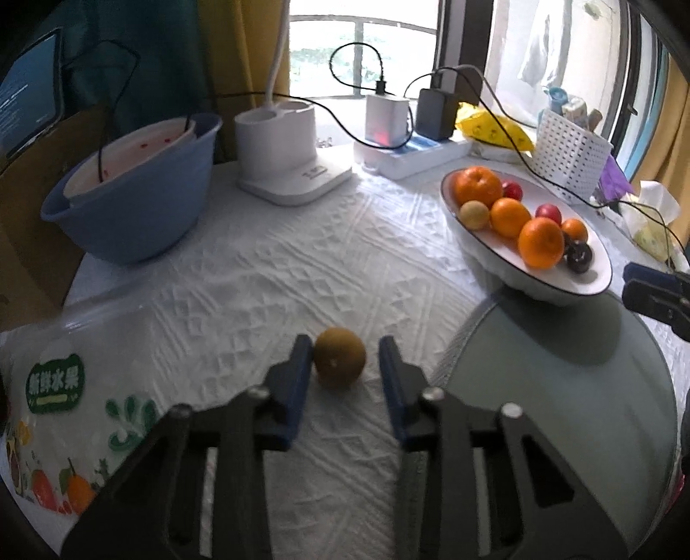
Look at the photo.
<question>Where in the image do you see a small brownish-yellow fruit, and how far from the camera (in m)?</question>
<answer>x=340, y=360, 0.11 m</answer>
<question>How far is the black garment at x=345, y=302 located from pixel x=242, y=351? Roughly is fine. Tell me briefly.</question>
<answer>I'd need a view that shows the black garment, and this one doesn't.</answer>
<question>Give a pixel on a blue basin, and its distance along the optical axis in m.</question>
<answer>x=130, y=203, 0.12 m</answer>
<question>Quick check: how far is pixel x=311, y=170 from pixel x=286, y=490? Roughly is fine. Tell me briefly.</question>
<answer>It's about 0.26 m.</answer>
